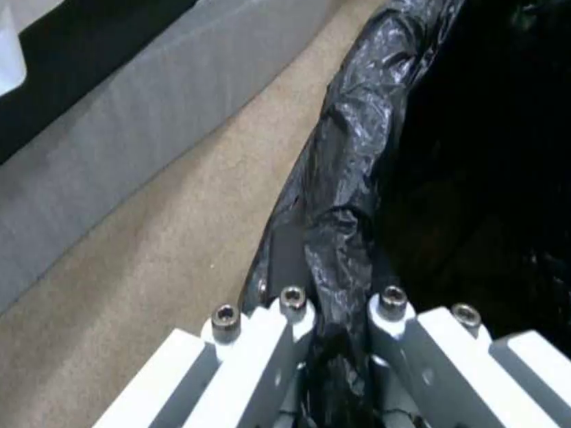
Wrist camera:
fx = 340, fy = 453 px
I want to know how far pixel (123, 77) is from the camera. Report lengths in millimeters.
447mm

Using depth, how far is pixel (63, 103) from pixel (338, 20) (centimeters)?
74.1cm

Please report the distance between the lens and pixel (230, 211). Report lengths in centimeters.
57.4cm

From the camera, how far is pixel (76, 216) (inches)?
19.1in

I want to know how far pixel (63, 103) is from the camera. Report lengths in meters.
0.374m

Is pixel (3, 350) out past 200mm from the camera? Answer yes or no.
Yes

